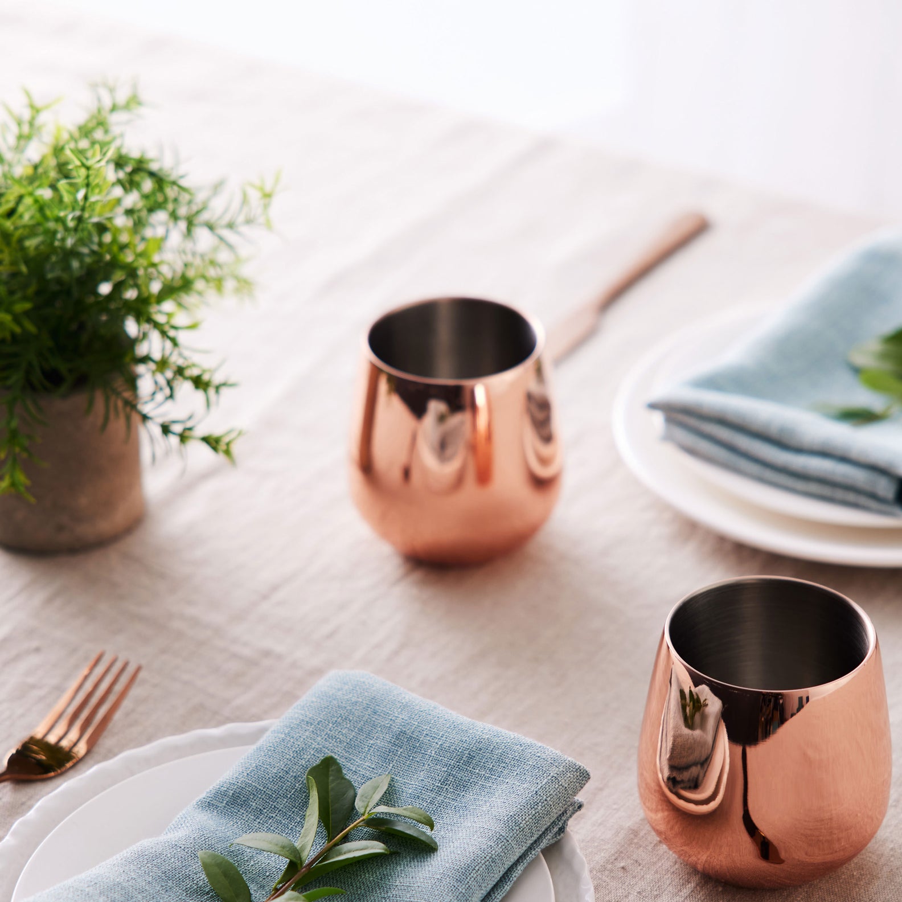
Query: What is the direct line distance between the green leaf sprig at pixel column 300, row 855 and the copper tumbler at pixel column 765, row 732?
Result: That's roughly 17 cm.
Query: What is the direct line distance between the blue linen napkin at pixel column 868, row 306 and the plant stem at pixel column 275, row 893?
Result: That's roughly 53 cm.
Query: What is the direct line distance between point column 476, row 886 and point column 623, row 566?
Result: That's roughly 29 cm.
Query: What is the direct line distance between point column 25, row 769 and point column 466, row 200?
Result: That's roughly 60 cm.
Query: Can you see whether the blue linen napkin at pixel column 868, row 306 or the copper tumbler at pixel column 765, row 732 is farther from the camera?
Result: That would be the blue linen napkin.
